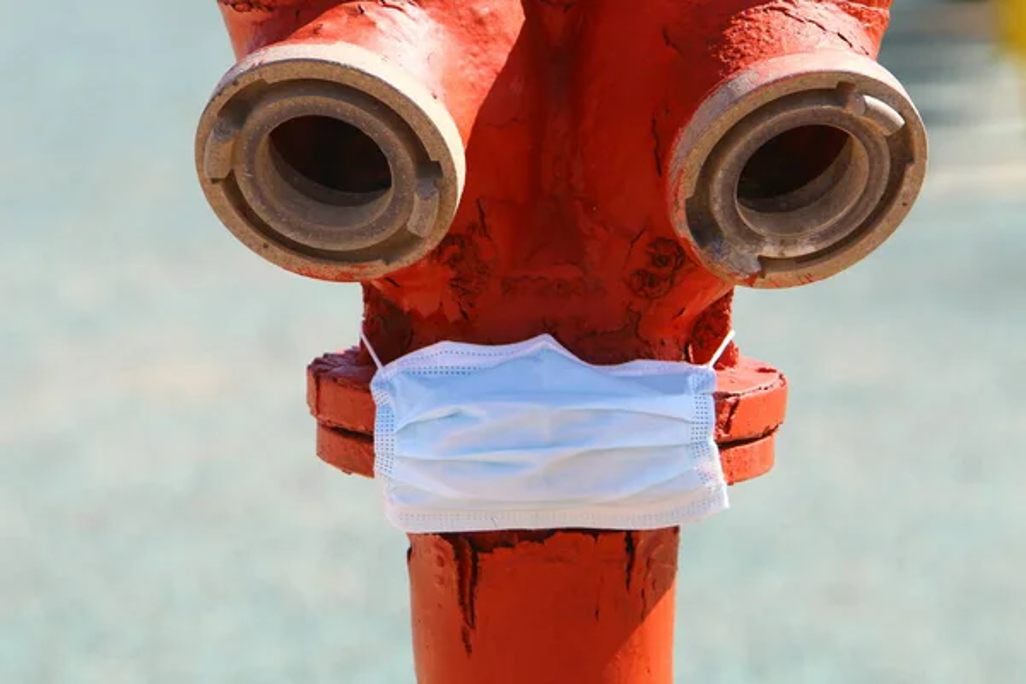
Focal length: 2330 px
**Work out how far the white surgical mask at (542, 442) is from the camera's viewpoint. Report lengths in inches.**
44.1 inches or so.

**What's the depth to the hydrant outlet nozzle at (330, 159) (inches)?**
I'd estimate 44.8 inches.

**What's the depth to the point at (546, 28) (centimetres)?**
I'd say 117.4 centimetres.

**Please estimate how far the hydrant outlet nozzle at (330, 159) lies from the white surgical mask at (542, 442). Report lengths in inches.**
About 6.8 inches, straight-line.

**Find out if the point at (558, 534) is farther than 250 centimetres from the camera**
Nope.

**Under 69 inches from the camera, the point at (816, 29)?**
Yep.

